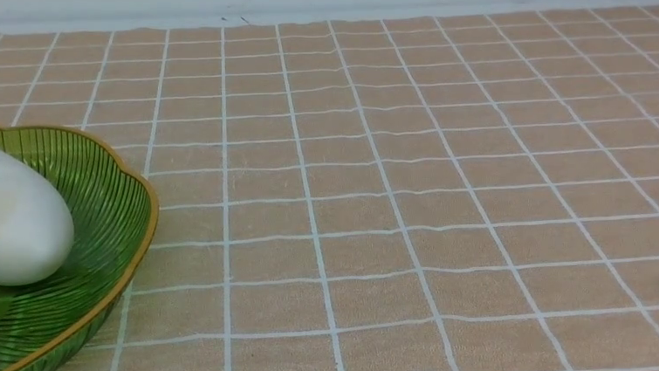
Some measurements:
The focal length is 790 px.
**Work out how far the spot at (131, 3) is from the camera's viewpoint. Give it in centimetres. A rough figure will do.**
73 centimetres from the camera.

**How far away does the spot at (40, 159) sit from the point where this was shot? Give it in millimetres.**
433 millimetres from the camera.

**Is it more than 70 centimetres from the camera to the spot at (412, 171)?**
No.

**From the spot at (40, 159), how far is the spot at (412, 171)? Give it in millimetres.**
I'd say 217 millimetres.

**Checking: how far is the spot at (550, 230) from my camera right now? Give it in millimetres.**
Depth: 432 millimetres.

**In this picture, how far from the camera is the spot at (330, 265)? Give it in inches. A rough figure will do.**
The spot at (330, 265) sits about 16 inches away.

